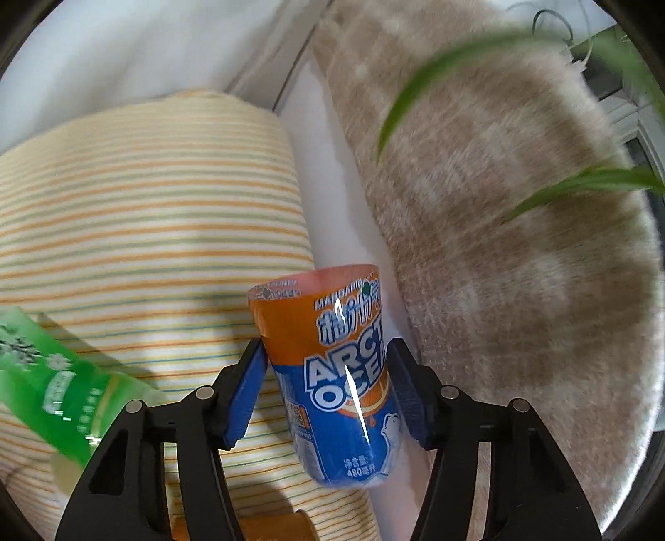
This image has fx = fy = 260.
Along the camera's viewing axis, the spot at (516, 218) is 8.3 centimetres out.
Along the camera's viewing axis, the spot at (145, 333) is 12.1 centimetres out.
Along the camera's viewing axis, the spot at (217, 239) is 16.0 centimetres out.
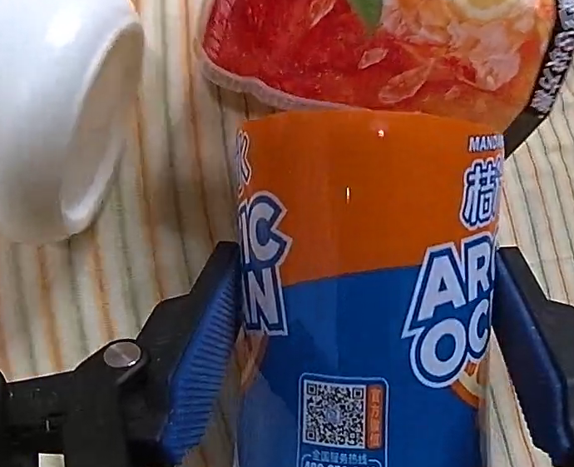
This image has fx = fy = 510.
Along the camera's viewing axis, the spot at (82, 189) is 12.3 centimetres out.
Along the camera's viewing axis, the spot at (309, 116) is 9.0 centimetres out.
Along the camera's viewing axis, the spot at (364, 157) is 8.6 centimetres out.
